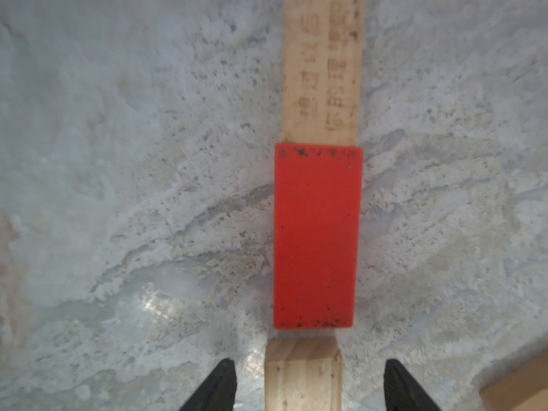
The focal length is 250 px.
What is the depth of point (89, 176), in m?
0.088
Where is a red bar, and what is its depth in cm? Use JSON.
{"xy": [315, 235], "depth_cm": 8.4}
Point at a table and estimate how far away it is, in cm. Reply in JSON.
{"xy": [114, 174], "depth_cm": 8.8}
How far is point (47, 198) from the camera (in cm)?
8.7
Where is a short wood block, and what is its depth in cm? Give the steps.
Location: (304, 389)
Edges: (264, 386), (341, 385)
Span in the image = sqrt((341 - 264)^2 + (386 - 385)^2) = 77 px
Physical span ≈ 2.9 cm
Depth = focal length * physical span / span in the image = 250 * 2.9 / 77 = 9.4 cm
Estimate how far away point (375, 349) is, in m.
0.109
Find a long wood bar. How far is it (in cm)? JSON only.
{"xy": [322, 69], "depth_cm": 7.6}
